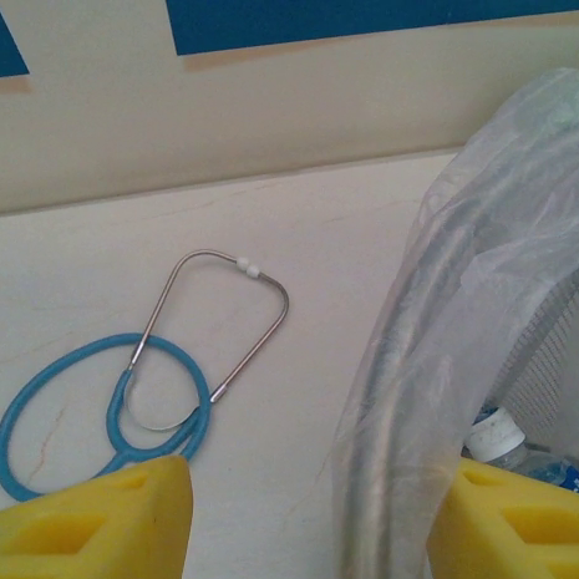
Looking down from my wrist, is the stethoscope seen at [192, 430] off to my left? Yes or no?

yes

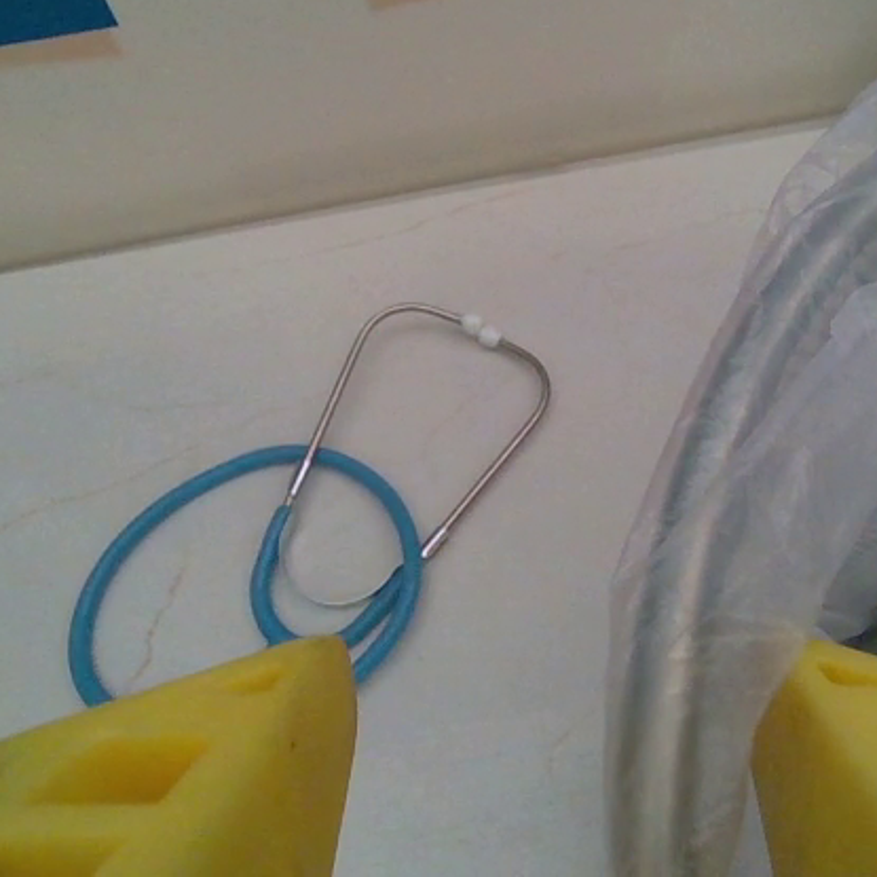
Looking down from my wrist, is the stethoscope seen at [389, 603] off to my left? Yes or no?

yes

